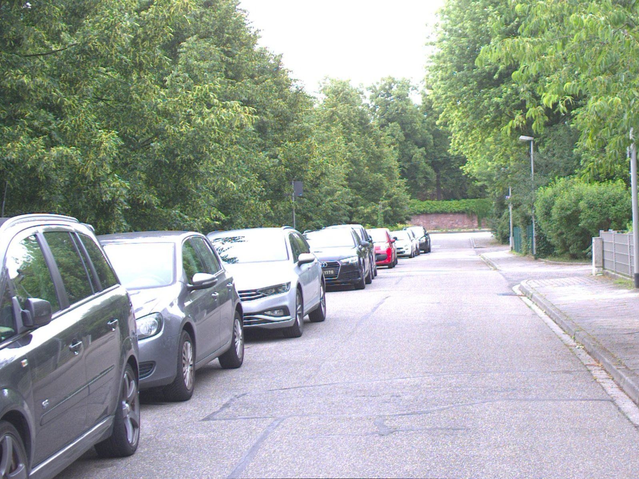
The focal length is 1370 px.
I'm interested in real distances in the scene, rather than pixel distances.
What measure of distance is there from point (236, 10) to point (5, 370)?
1217 inches

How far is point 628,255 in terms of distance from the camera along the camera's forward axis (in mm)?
28809

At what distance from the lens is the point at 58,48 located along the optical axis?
21.9m

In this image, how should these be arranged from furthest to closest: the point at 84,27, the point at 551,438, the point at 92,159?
the point at 84,27, the point at 92,159, the point at 551,438

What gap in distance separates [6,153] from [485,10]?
38.0 metres

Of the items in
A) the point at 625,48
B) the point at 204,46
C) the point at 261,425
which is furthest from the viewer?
the point at 204,46

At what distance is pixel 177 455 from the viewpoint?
9010 mm

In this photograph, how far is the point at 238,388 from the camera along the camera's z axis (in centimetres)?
1251

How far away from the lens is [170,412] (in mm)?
11220

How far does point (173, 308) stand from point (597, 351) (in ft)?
18.6

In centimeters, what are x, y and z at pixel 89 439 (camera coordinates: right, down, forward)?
(-132, 114, 787)

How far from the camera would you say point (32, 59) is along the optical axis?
19.0m

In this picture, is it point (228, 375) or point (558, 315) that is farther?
point (558, 315)

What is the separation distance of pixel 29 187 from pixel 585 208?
26791mm

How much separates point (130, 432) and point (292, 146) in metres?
37.9

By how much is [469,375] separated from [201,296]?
2695 mm

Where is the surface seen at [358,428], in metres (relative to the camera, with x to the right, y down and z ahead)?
(0.28, 1.35, 9.83)

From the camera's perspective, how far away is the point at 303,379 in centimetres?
1301

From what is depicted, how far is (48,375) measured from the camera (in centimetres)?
690

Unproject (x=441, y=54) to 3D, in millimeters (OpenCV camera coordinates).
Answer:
(4877, -7400, 54845)

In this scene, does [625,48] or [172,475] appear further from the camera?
[625,48]

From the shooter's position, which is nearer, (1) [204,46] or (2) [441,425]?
(2) [441,425]

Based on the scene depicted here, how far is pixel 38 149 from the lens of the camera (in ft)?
59.0
